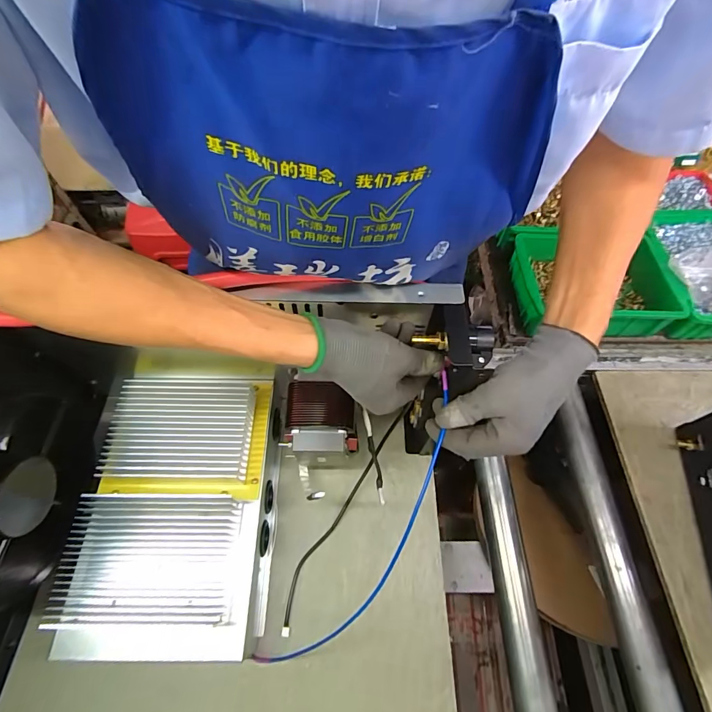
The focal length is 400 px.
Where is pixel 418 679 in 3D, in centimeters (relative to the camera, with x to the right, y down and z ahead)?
(7.2, 37.5, 46.0)

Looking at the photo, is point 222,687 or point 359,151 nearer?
point 359,151

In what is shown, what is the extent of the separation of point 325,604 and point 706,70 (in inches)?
23.29

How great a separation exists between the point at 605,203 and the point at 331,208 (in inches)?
9.77

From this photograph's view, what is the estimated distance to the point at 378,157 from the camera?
0.206m

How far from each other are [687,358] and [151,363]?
0.852 metres

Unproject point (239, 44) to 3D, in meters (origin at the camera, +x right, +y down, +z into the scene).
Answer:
(-0.049, -0.130, 0.165)

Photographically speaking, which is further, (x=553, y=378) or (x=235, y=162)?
(x=553, y=378)

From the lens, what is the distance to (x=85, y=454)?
56.9 centimetres

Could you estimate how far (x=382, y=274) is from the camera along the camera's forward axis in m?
0.330

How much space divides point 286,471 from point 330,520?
9.0 cm

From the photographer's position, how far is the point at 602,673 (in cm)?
69.5

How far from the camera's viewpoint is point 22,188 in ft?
0.738

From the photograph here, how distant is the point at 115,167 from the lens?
0.337 m

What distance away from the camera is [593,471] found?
593 millimetres

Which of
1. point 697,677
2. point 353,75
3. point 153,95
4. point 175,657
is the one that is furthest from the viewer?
point 697,677

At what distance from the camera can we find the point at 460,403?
36.8 centimetres

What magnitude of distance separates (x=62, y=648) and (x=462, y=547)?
60.1 cm

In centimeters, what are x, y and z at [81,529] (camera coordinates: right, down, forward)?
(-28.4, 17.9, 41.0)

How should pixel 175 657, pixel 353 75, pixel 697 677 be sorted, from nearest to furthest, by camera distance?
pixel 353 75 < pixel 175 657 < pixel 697 677

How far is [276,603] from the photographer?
48.8 cm

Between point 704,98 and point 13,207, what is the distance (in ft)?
1.369

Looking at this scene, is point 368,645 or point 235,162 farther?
point 368,645
